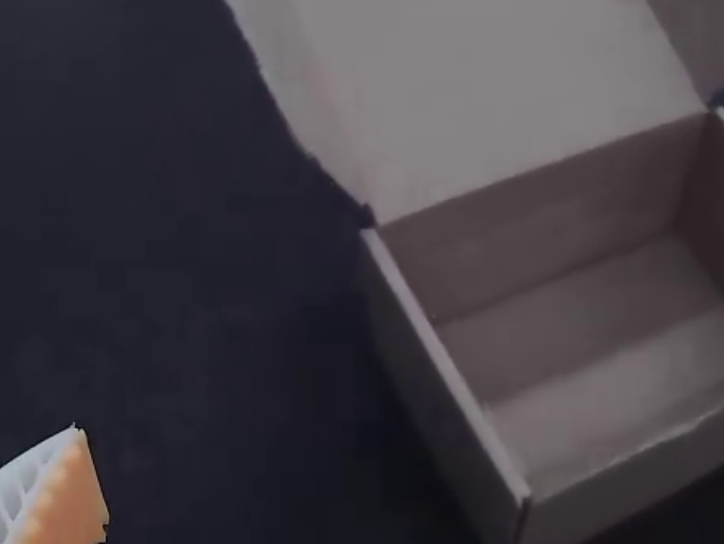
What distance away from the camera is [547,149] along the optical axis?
0.360m

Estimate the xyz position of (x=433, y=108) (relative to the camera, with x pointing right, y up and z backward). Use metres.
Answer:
(0.028, 0.066, -0.359)

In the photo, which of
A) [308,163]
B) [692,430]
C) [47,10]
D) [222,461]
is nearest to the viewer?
[692,430]

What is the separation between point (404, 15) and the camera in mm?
367

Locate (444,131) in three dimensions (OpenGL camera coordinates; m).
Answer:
(0.033, 0.057, -0.357)

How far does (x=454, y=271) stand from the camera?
0.392 m

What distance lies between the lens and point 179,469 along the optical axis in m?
0.386

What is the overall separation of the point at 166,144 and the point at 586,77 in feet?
0.816

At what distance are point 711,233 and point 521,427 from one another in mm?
135

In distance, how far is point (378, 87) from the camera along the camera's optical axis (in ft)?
1.175

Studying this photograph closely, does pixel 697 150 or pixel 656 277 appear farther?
pixel 656 277

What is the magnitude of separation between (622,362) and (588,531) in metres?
0.092

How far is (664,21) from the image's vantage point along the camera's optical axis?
379 millimetres

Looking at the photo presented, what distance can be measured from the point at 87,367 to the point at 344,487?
0.468 feet

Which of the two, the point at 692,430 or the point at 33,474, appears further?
the point at 692,430

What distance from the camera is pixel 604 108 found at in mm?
368

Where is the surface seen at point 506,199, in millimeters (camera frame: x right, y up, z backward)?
(59, 30, -367)

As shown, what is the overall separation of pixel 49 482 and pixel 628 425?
31.4 cm

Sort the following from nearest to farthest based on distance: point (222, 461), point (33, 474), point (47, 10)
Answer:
point (33, 474) < point (222, 461) < point (47, 10)

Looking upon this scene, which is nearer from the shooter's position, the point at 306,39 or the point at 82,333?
the point at 306,39

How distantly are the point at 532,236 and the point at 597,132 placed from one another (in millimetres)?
60

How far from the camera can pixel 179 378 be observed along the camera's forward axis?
413 millimetres

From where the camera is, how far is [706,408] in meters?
0.387
